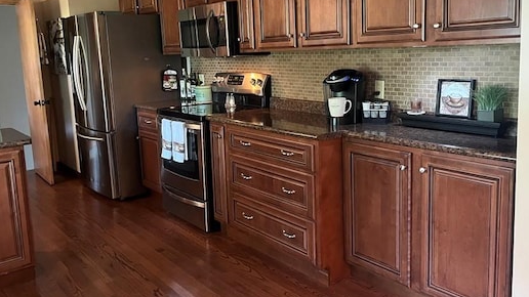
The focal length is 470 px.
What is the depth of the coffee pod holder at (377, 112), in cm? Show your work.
Opposite edges: (361, 111), (391, 111)
Real size: about 18.1 cm
Size in pixels = 391 - 361 = 30 px
Distance from the camera = focal length * real size / size in pixels = 470 * 18.1 / 30 = 283.6 cm
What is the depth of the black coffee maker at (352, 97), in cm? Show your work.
Opposite edges: (343, 68), (343, 124)
Real size: about 34.7 cm
Size in pixels = 124 - 68 = 56 px
Distance from the camera = focal length * real size / size in pixels = 470 * 34.7 / 56 = 291.2 cm
